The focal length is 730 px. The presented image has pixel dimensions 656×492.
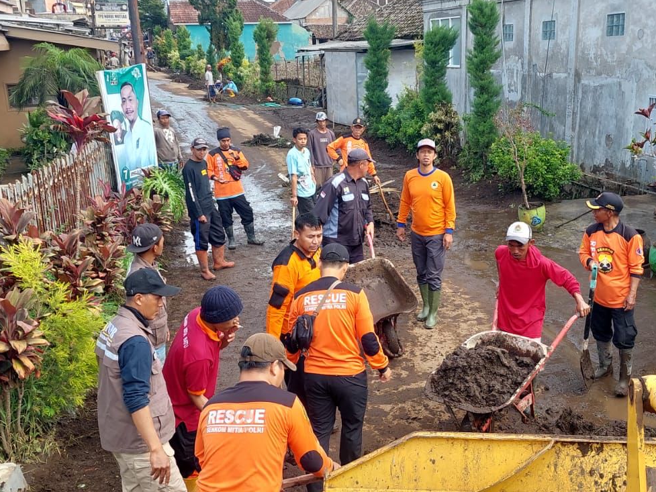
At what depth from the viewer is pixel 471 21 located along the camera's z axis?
54.5ft

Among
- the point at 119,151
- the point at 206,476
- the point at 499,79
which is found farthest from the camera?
the point at 499,79

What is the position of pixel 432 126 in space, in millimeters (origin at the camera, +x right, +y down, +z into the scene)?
(2691, -3058, 18760)

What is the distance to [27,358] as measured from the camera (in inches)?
206

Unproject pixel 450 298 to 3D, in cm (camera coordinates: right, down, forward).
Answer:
(158, 67, 934)

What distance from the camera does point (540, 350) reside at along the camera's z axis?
18.4ft

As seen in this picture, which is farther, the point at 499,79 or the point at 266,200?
the point at 499,79

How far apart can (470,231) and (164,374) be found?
8839mm

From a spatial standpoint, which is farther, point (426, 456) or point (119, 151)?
point (119, 151)

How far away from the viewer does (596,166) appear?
1463 centimetres

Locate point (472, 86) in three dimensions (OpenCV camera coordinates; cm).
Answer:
(349, -384, 1764)

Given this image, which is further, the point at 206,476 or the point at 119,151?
the point at 119,151

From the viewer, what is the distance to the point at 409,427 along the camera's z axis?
6.17 meters

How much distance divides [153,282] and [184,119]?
24678mm

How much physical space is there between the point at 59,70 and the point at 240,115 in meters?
14.7

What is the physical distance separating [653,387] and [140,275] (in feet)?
9.09

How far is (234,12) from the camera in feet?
150

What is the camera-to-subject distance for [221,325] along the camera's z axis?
4396mm

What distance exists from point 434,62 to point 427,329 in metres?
12.0

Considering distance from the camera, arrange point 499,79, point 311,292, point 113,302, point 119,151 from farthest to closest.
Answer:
point 499,79 → point 119,151 → point 113,302 → point 311,292

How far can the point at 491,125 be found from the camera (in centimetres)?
1641

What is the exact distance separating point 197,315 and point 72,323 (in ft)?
5.62

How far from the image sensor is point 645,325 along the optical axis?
8.02 m
